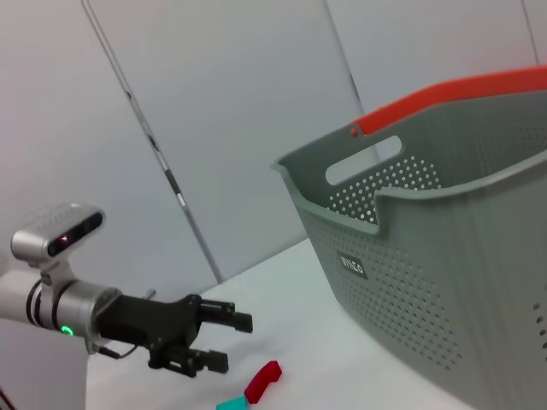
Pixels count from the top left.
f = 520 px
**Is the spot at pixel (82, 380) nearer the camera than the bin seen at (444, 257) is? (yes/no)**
no

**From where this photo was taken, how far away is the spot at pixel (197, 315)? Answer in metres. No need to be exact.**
That's 0.55 m.

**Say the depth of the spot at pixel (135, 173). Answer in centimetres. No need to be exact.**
The camera is 84 cm from the spot at pixel (135, 173).

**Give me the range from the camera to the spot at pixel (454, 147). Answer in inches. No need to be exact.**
Its depth is about 26 in.

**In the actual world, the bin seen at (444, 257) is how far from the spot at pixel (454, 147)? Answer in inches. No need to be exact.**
Around 14 in, point to point.

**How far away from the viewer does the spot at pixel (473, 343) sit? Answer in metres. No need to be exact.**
Roughly 0.36 m.

